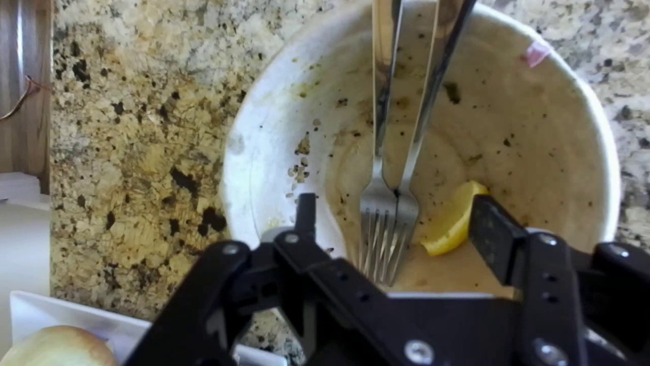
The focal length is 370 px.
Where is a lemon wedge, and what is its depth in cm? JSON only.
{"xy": [452, 226], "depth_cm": 23.7}
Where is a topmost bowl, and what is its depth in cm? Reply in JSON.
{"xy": [538, 153], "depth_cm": 20.5}
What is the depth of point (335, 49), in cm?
20.0
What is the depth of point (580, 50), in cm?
22.1
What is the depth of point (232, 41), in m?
0.283
